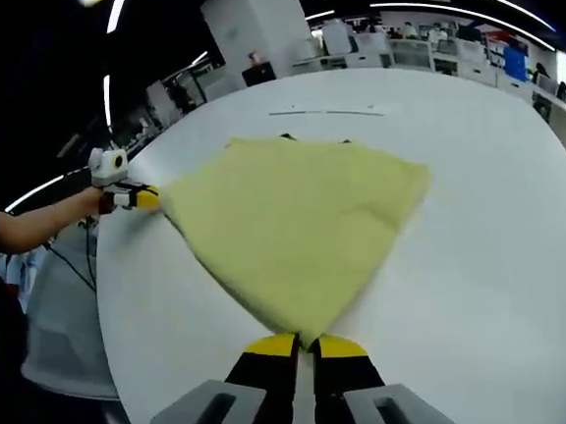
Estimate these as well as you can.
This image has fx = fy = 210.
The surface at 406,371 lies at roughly 3.0 inches from the camera.
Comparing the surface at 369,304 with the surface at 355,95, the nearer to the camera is the surface at 369,304.
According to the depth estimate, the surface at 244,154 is 13.0 inches from the camera.
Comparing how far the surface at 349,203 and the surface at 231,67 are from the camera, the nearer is the surface at 349,203.
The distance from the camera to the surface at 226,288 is 6.6 inches.
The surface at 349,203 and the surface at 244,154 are 8.6 inches apart.
